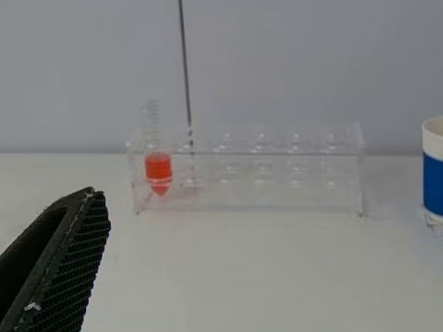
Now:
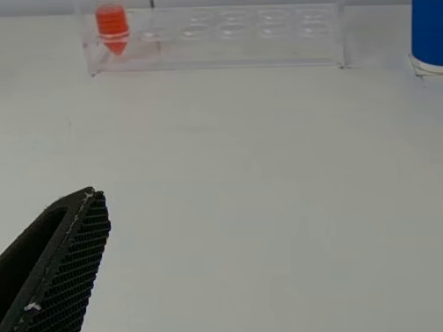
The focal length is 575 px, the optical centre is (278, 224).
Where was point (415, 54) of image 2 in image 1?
[426, 205]
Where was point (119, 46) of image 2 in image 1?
[163, 189]
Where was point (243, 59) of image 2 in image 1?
[272, 205]
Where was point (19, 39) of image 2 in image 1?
[74, 178]
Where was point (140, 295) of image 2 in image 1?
out of view
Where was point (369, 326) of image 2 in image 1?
out of view
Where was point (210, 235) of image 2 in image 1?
out of view
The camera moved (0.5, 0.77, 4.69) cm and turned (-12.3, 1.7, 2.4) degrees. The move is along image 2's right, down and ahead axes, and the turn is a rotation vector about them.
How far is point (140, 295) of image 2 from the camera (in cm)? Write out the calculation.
Same point in image 1: out of view, so can't triangulate
Estimated depth ≈ 30.2 cm
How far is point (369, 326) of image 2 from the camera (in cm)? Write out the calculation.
Same point in image 1: out of view, so can't triangulate
Estimated depth ≈ 28.1 cm
